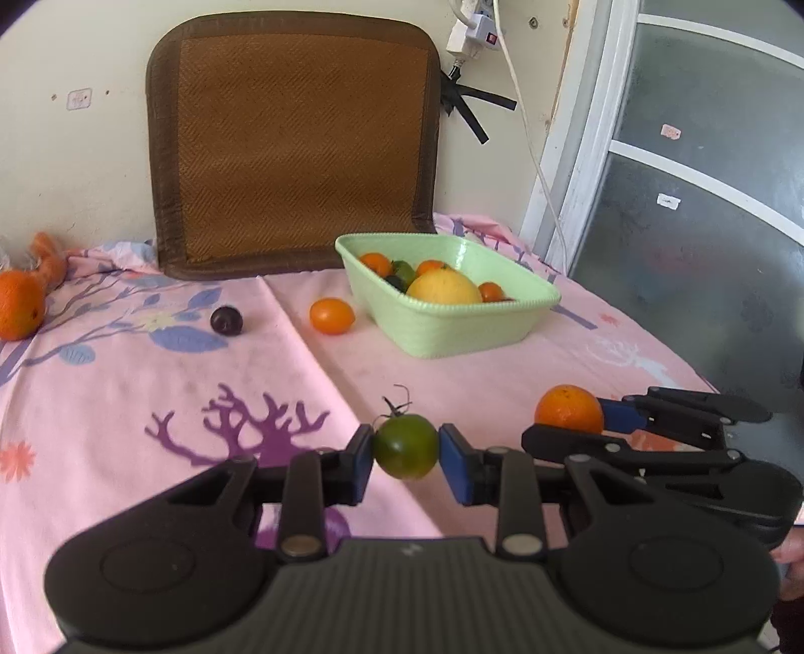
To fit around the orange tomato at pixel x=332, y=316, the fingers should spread 4 centimeters.
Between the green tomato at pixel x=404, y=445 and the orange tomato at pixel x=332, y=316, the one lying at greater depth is the orange tomato.
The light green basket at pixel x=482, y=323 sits 28 centimeters from the camera.
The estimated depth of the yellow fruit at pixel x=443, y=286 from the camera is 28 centimeters.
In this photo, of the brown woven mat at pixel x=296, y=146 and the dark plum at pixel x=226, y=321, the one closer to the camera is the dark plum.
